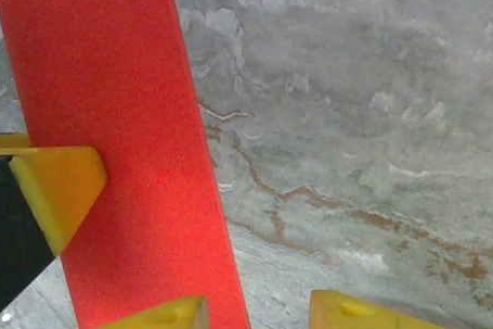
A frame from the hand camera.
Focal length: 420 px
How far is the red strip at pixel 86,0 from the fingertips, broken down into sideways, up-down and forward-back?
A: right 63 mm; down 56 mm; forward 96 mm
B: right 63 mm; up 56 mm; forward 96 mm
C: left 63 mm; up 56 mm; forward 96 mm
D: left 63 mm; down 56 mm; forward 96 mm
C: left 63 mm; up 56 mm; forward 96 mm
